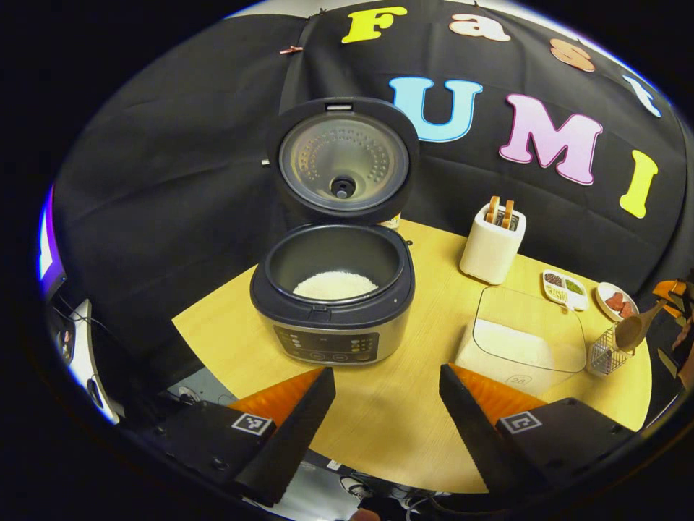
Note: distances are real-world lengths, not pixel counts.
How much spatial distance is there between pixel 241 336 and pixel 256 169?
30.64 inches

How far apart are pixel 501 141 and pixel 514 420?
0.799 m

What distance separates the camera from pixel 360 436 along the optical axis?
223 mm

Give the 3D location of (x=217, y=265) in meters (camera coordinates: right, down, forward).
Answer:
(-0.540, 0.019, 0.851)

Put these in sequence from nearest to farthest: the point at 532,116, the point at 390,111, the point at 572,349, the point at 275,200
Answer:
the point at 390,111
the point at 572,349
the point at 532,116
the point at 275,200

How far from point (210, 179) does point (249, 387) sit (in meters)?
0.781

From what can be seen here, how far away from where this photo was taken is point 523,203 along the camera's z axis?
56.5 centimetres

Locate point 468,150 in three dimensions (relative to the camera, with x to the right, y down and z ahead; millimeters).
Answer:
(374, -409, 589)

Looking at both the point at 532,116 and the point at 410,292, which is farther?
the point at 532,116

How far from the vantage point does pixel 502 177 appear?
56.9cm

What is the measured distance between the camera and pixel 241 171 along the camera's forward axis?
2.614ft

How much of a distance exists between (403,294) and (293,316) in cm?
13.3

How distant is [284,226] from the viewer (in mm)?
1092

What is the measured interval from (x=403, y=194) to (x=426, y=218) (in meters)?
0.474

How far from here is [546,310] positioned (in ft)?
0.991

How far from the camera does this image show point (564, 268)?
546mm

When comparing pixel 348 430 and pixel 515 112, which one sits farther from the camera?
pixel 515 112

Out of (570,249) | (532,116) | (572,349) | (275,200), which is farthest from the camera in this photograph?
(275,200)

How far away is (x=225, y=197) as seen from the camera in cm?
79.0

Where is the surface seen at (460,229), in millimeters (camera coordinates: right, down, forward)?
(393, -125, 727)

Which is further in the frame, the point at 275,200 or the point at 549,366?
the point at 275,200

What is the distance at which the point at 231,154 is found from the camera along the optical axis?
2.387 ft

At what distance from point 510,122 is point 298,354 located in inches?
34.37
